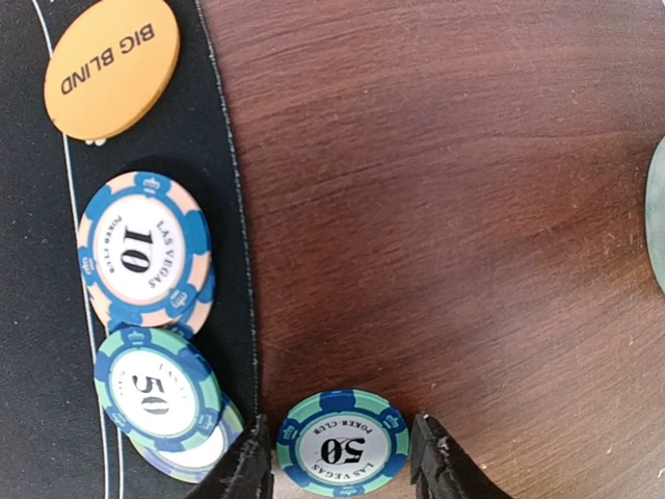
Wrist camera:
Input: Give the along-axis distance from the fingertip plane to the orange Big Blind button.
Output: 3.0cm
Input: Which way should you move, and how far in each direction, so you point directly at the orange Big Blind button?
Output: 6.6cm left; 10.5cm up
